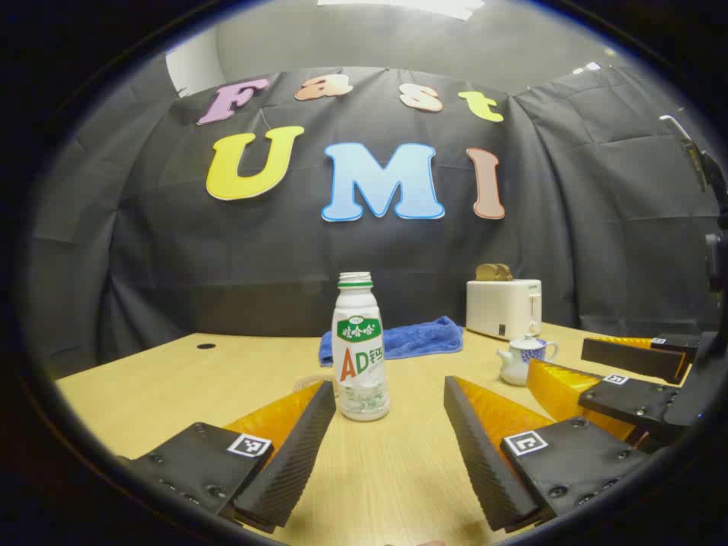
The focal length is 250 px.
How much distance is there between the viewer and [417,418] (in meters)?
0.258

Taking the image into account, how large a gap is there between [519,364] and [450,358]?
193 mm

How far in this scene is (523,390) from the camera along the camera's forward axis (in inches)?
10.72

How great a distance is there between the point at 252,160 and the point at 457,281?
80.8cm

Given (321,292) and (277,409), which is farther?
(321,292)

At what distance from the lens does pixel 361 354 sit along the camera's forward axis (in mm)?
254

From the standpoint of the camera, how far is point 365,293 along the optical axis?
0.875 feet

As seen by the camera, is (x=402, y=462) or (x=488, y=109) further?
(x=488, y=109)

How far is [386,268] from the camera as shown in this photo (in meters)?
0.703

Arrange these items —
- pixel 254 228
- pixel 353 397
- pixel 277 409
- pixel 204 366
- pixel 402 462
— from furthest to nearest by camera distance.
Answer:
1. pixel 254 228
2. pixel 204 366
3. pixel 353 397
4. pixel 402 462
5. pixel 277 409

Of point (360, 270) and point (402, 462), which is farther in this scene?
point (360, 270)

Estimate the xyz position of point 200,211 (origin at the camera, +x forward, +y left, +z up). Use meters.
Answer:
(0.673, 0.562, 0.237)

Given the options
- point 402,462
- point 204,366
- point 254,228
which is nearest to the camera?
point 402,462

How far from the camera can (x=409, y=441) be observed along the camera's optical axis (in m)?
0.210

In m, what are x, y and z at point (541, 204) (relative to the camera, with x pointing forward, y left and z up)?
(0.755, -0.694, 0.320)

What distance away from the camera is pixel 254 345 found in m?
0.609

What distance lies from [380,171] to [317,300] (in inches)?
18.79

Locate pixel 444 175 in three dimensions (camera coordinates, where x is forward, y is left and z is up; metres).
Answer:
(0.725, -0.259, 0.370)

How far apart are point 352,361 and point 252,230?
593 millimetres

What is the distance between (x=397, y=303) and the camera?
70.9 cm

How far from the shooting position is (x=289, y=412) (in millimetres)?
102

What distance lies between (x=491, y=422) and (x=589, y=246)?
0.917m

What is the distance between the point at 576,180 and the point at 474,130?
1.560 ft
